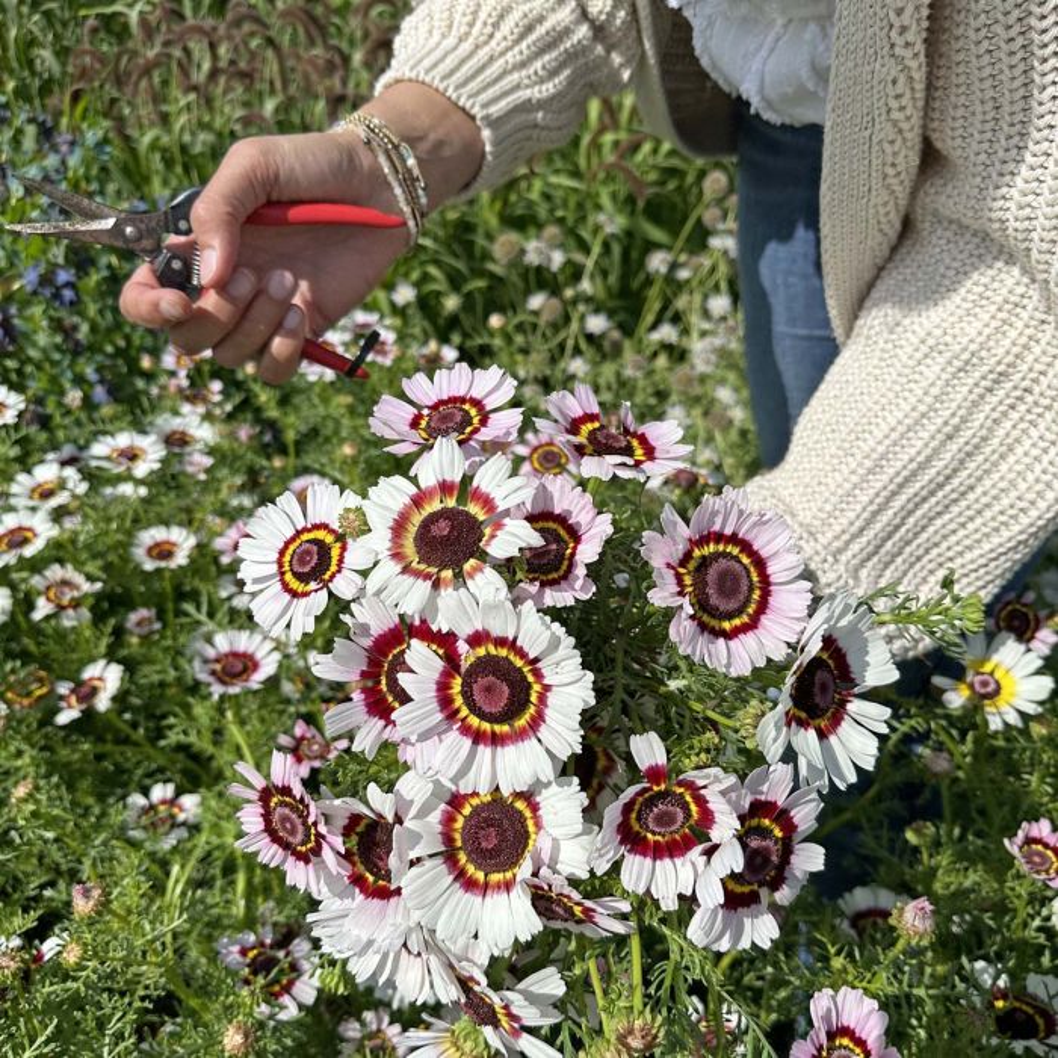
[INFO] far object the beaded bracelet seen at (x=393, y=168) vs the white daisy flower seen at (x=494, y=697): beaded bracelet
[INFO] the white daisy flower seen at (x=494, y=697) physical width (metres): 0.063
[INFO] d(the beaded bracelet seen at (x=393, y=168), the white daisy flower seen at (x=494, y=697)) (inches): 12.9
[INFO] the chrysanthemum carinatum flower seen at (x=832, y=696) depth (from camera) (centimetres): 60.4
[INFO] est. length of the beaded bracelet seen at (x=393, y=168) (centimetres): 5.9
